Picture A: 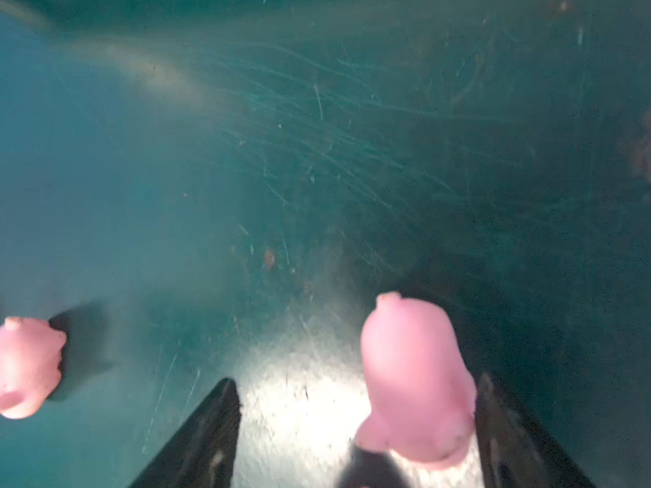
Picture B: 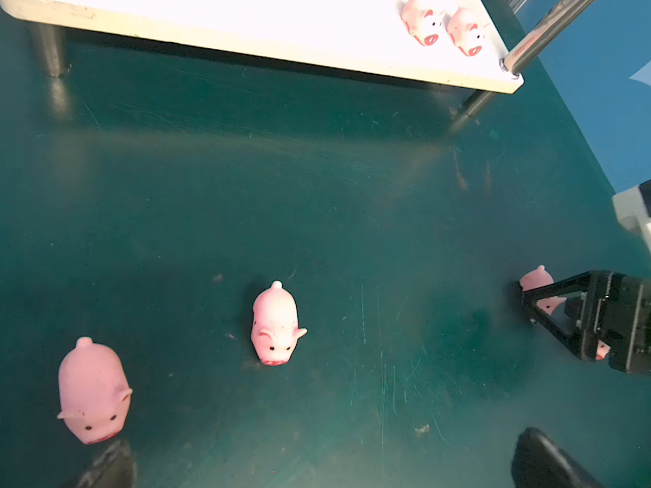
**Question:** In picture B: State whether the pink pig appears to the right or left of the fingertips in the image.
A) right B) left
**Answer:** B

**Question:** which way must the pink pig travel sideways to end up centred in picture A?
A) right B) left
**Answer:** A

